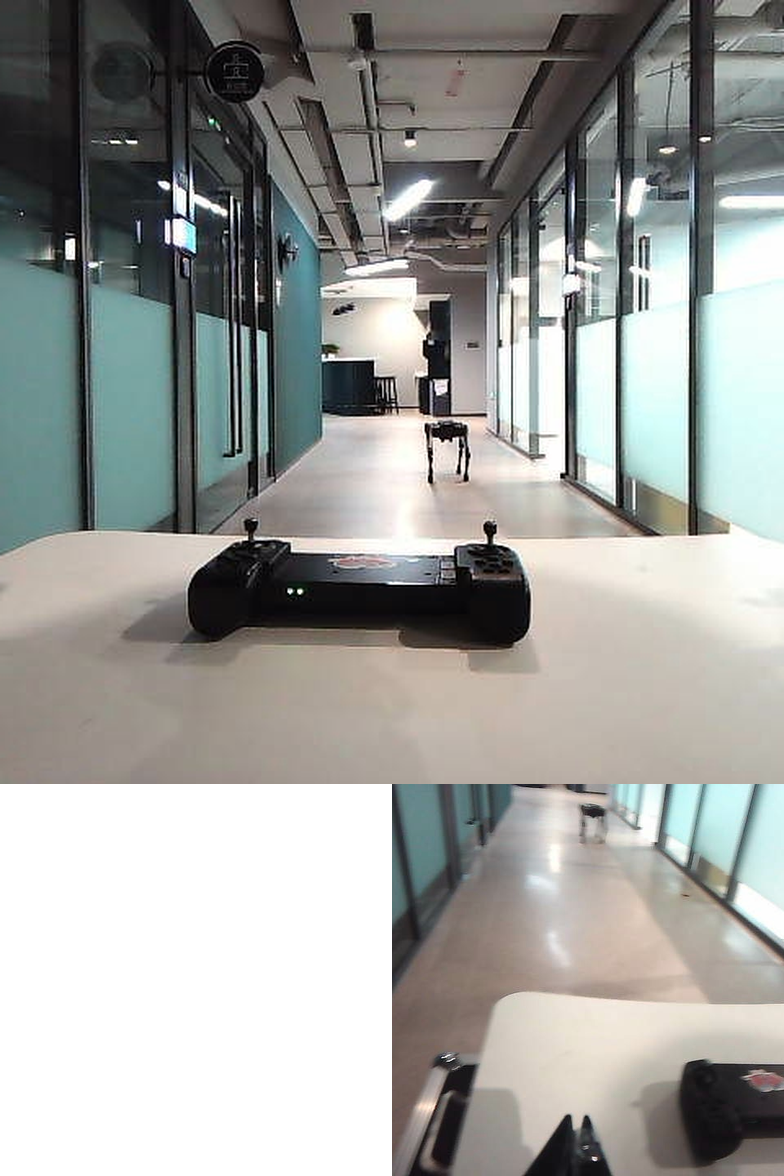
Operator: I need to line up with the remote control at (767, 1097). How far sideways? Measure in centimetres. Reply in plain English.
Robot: Measured left/right from the fingertips, the remote control at (767, 1097) sits 17.6 cm to the right.
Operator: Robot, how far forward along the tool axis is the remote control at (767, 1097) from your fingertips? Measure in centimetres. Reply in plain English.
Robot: The forward distance from the fingertips along the tool axis to the remote control at (767, 1097) is 22.8 cm.
